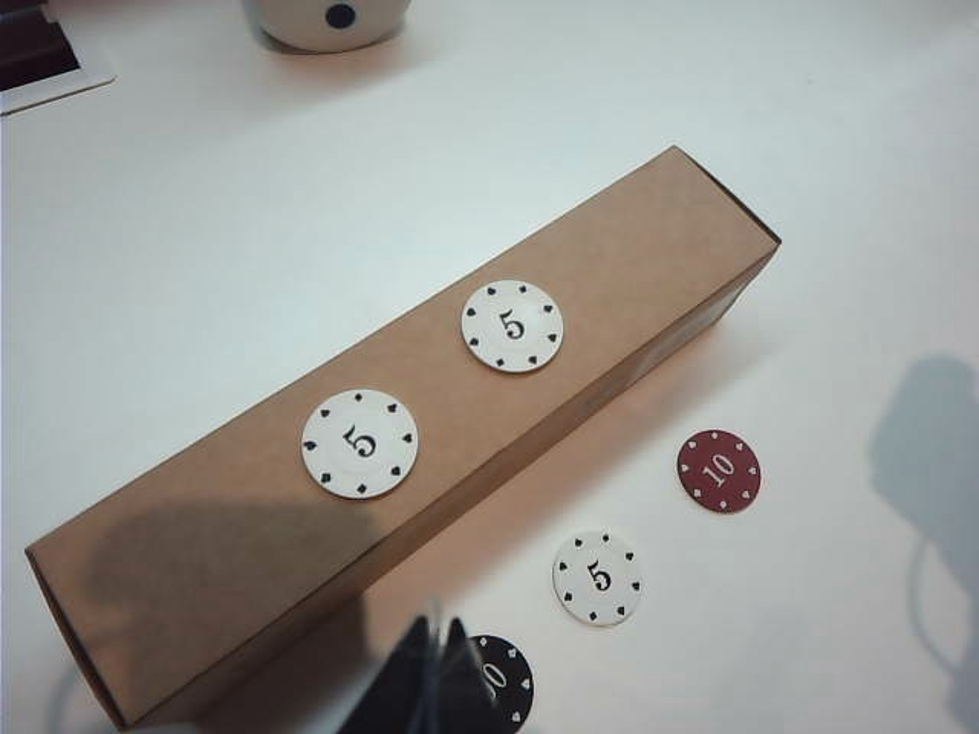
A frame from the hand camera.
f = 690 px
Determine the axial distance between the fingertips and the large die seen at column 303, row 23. 0.343m in the pointing direction.
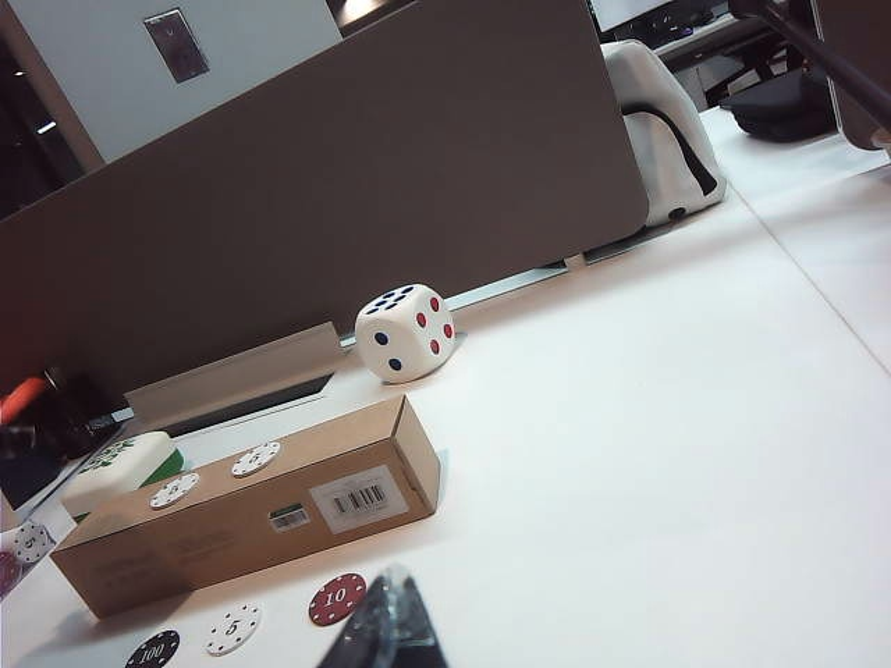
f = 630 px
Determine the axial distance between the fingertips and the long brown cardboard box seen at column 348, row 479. 0.253m in the pointing direction.
